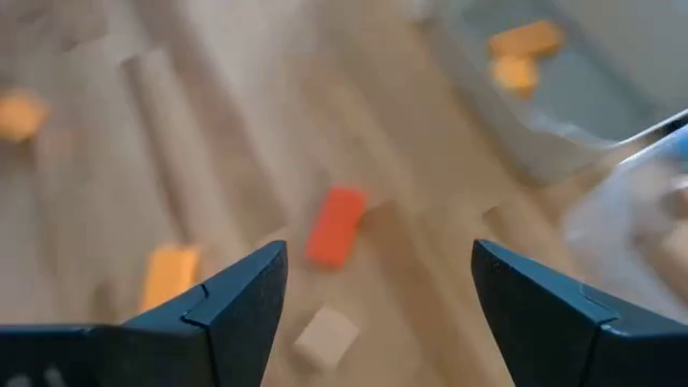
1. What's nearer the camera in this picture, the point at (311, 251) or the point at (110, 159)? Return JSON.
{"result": "point at (311, 251)"}
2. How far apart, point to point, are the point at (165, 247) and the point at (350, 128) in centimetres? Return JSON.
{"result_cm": 18.3}
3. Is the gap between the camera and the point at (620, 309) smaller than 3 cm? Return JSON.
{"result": false}
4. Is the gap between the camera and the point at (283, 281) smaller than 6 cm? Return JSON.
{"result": false}
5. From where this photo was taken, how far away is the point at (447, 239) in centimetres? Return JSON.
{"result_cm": 27.5}
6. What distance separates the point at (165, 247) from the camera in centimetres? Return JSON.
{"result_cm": 27.5}
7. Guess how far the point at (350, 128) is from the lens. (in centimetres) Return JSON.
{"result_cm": 31.2}
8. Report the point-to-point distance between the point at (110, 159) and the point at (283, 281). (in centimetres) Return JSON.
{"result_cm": 28.5}
